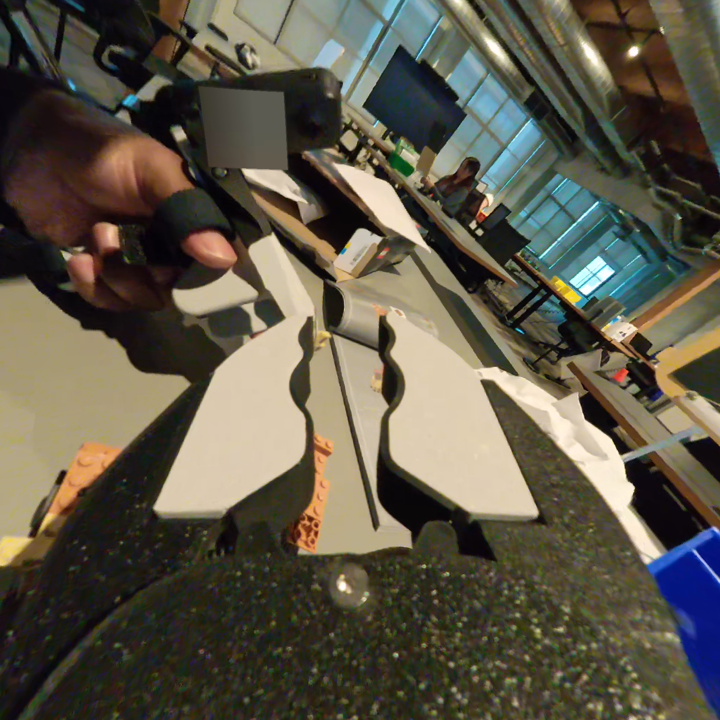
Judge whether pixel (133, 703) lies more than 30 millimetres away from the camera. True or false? True
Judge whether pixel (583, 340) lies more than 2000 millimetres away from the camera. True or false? True
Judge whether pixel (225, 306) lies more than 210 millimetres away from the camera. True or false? False
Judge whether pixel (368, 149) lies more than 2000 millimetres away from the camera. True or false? True
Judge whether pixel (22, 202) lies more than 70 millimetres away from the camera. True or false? True
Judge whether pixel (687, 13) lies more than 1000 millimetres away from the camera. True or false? True
